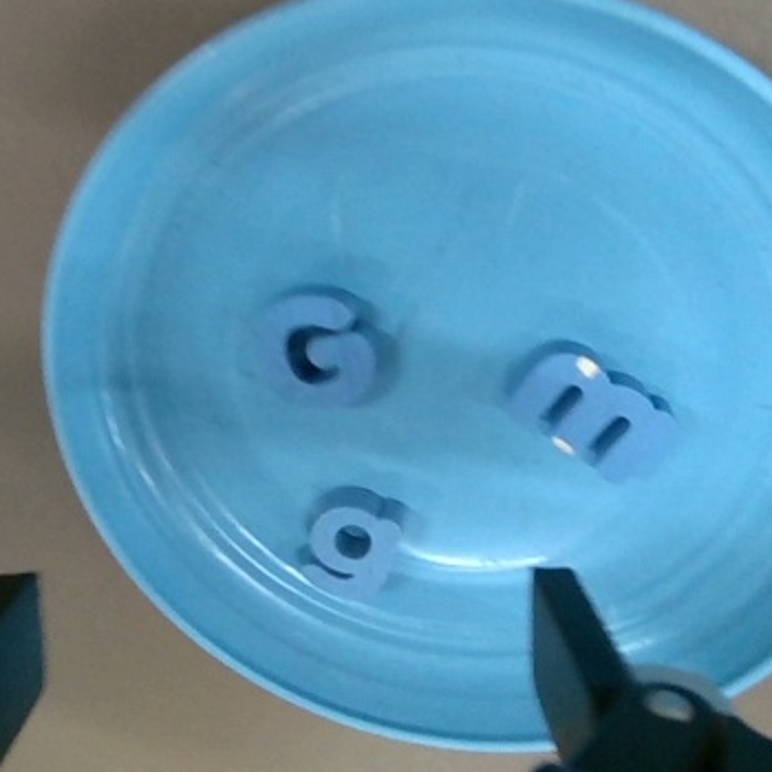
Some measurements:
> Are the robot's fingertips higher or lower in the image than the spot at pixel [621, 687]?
higher
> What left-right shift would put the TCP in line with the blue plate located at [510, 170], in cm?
4.9 to the right
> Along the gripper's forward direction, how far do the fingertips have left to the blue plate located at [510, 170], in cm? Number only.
3.7
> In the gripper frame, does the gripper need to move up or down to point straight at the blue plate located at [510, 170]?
up
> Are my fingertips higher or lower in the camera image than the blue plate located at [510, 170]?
lower
